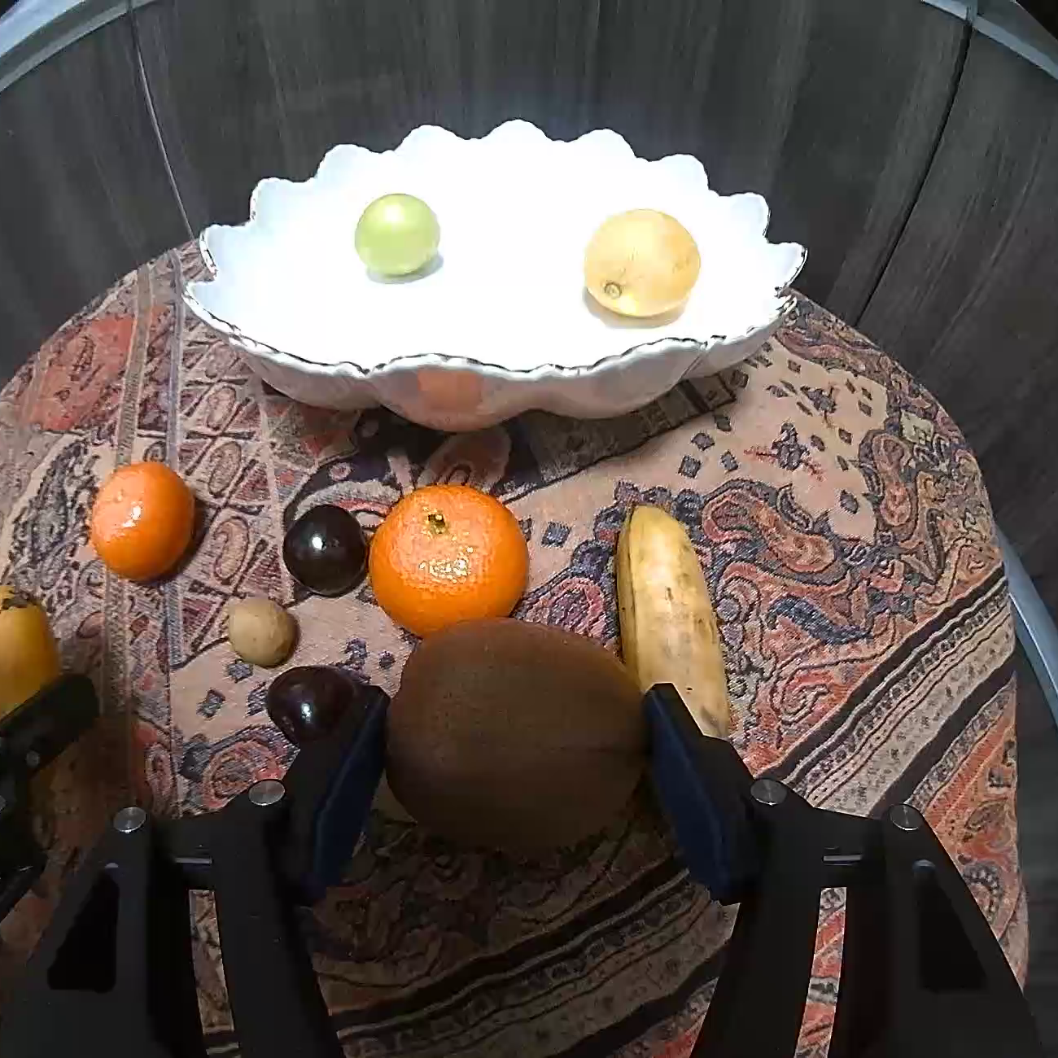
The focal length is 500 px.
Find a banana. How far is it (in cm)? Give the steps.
Location: (664, 604)
Edge pixels: (620, 631), (714, 615)
Size in the image = sqrt((714 - 620)^2 + (631 - 615)^2) = 95 px
Actual size ≈ 2.8 cm
Depth = focal length * actual size / size in the image = 500 * 2.8 / 95 = 14.7 cm
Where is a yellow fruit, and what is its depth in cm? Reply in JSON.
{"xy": [641, 259], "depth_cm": 18.7}
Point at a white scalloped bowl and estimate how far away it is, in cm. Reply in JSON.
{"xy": [497, 332], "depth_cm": 22.0}
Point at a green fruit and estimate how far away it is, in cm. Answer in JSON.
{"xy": [397, 233], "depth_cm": 21.1}
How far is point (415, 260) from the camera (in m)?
0.226
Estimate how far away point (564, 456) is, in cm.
19.1
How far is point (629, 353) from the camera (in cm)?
12.3
